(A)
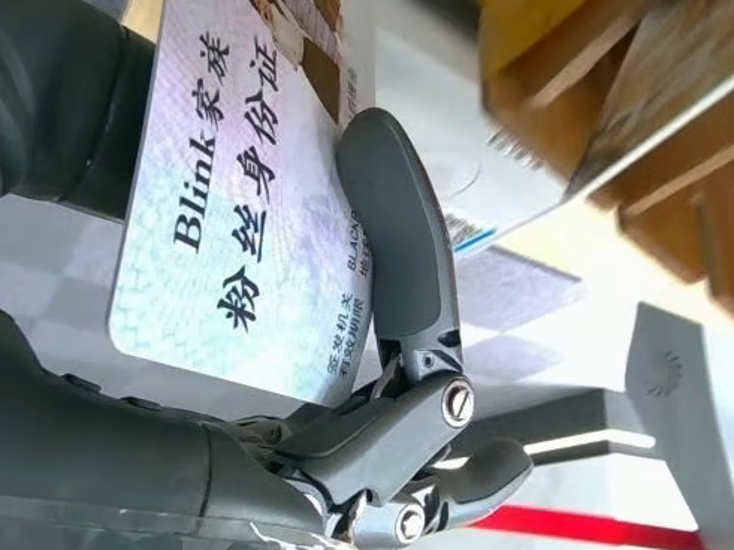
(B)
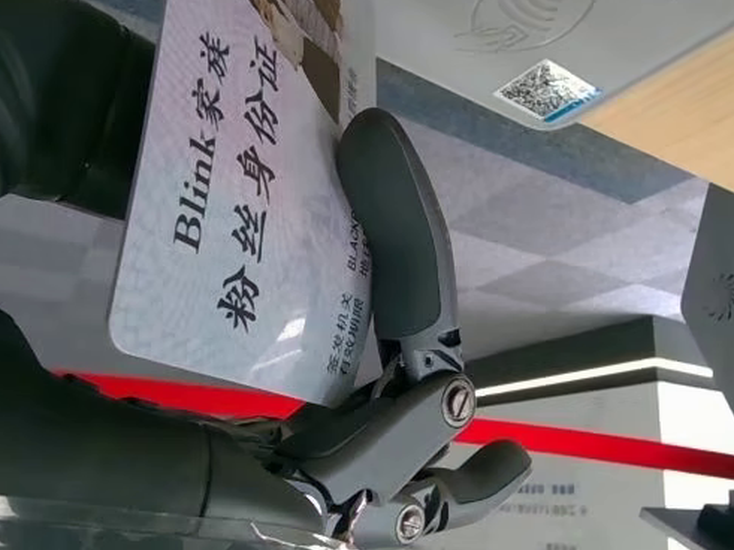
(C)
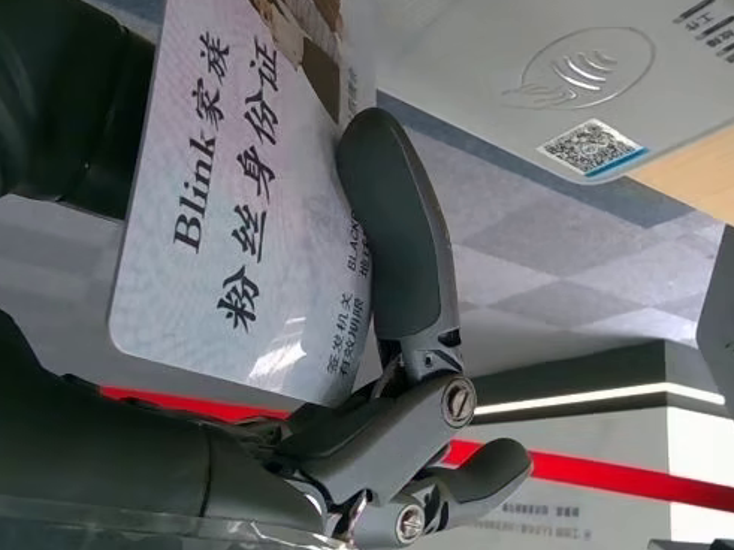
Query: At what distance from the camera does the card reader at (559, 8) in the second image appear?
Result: 6.0 inches.
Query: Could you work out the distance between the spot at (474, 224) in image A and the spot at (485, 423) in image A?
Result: 146.6 inches.
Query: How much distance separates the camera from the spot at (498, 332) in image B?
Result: 138.6 inches.
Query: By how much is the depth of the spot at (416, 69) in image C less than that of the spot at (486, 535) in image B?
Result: 139.8 inches.
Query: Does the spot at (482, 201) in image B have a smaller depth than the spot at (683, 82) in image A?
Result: No.
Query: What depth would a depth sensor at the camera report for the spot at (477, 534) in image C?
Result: 149.4 inches.
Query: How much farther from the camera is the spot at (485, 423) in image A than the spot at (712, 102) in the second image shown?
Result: 139.4 inches.
